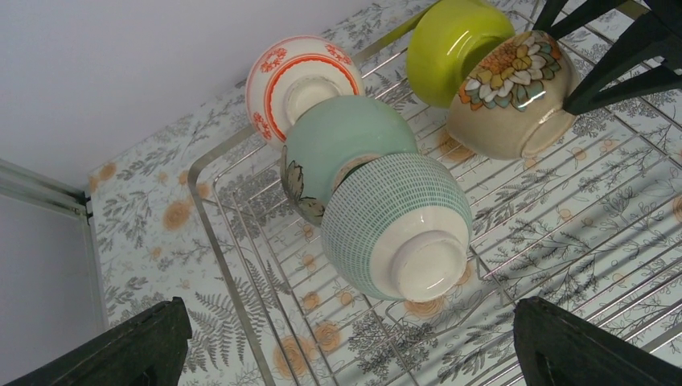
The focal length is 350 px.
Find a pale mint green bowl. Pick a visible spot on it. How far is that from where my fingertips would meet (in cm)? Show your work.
Where the fingertips would meet: at (349, 318), depth ≈ 9.5 cm
Pale mint green bowl: at (351, 130), depth ≈ 25.2 cm
Forward = object depth - fingertip depth = 25.2 - 9.5 = 15.7 cm
Right of the fingertips ≈ 0.5 cm
Down from the fingertips ≈ -7.9 cm
Straight-line distance = √(forward² + right² + down²) = √(15.7² + 0.5² + (-7.9)²) = 17.6 cm
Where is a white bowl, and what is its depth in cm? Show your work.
Location: (304, 72)
Edge pixels: (249, 115), (345, 52)
Size in pixels = √((345 - 249)² + (115 - 52)²) = 115 px
Physical size ≈ 10.1 cm
Distance from the camera = focal length × physical size / size in pixels = 350 × 10.1 / 115 = 30.7 cm
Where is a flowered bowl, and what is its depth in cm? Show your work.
Location: (507, 120)
Edge pixels: (478, 64), (555, 141)
Size in pixels = √((555 - 478)² + (141 - 64)²) = 109 px
Physical size ≈ 8.9 cm
Distance from the camera = focal length × physical size / size in pixels = 350 × 8.9 / 109 = 28.6 cm
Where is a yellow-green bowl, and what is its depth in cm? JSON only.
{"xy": [465, 27], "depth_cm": 30.9}
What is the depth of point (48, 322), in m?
0.42
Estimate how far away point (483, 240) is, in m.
0.35
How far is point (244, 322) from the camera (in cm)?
30.1
